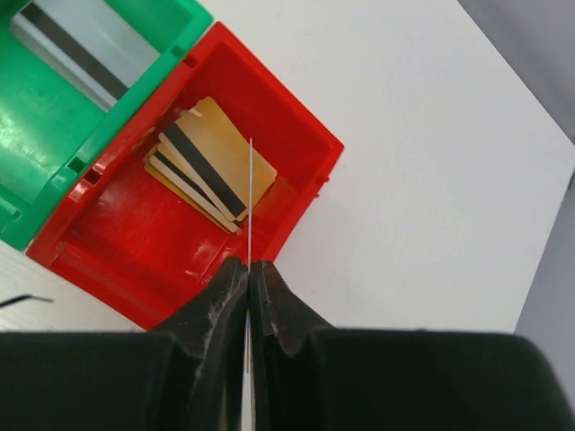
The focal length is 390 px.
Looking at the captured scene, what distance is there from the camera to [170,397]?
0.103 feet

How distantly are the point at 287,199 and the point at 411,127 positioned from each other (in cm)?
20.9

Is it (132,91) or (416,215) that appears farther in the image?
(416,215)

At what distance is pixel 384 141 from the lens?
1.313 ft

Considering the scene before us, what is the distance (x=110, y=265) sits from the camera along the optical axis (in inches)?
10.11

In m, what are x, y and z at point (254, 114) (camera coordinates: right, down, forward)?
(-0.025, -0.075, 0.285)

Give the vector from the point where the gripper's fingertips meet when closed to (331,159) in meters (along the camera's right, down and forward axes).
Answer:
(0.045, -0.056, 0.121)

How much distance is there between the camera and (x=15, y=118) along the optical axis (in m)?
0.244

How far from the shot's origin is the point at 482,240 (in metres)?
0.463

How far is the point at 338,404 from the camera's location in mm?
30

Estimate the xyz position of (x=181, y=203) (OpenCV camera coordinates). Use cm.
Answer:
(-8.2, -0.9, 29.5)

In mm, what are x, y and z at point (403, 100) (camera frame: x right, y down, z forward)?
(121, -121, 415)

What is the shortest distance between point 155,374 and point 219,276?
0.082 metres

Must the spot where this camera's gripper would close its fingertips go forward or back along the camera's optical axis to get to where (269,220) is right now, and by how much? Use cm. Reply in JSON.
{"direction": "forward", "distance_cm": 12.8}

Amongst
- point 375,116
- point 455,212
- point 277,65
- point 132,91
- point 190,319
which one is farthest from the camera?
point 455,212

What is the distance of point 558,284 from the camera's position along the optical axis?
508 millimetres

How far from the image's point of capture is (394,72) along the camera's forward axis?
41.0 centimetres

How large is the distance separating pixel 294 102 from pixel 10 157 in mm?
193

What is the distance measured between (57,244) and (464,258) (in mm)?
404

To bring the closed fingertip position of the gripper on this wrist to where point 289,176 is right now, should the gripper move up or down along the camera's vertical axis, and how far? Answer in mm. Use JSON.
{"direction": "up", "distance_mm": 48}

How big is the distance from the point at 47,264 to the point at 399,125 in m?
0.343

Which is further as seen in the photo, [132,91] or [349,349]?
[132,91]

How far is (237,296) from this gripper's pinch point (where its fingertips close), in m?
0.053

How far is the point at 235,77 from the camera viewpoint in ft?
0.851

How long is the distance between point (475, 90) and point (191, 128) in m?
0.351

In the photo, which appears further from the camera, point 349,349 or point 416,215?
point 416,215

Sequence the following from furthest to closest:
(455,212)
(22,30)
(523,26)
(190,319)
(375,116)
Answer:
(523,26), (455,212), (375,116), (22,30), (190,319)
